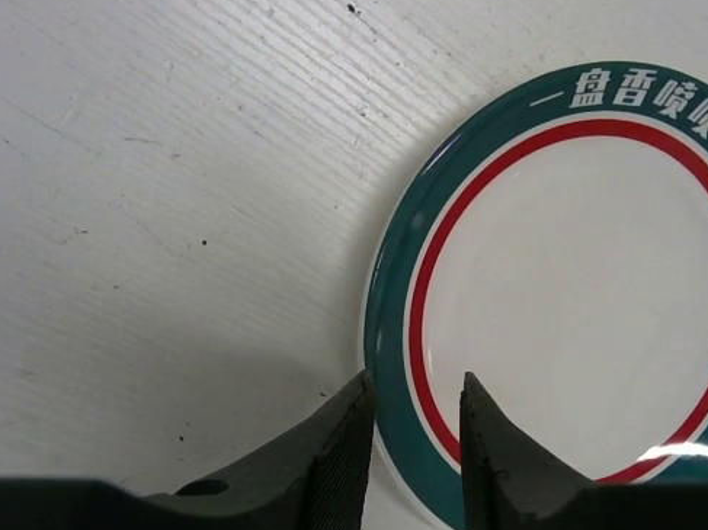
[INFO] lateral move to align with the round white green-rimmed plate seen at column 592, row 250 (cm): 6.7 right
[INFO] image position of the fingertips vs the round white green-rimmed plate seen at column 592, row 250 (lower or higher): lower
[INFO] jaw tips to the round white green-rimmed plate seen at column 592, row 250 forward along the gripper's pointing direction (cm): 8.7
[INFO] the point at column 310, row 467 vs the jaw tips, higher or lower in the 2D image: lower
